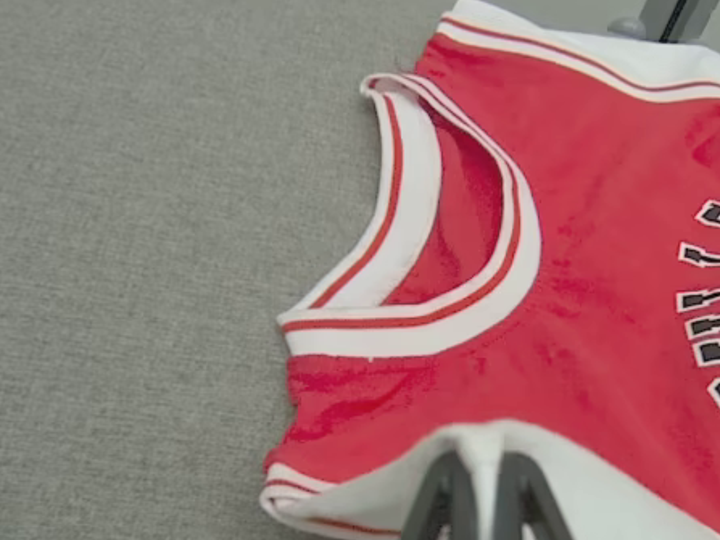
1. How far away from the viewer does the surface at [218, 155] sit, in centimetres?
I'd say 32.3 cm.
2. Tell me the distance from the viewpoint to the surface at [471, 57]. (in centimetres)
Somewhere near 38.4 cm.
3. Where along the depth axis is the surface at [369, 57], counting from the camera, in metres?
Approximately 0.392 m.
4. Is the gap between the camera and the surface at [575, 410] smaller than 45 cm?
Yes
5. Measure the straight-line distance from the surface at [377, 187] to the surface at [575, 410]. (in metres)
Close to 0.122 m.
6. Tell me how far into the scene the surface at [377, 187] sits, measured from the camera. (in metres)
Roughly 0.322 m from the viewpoint.
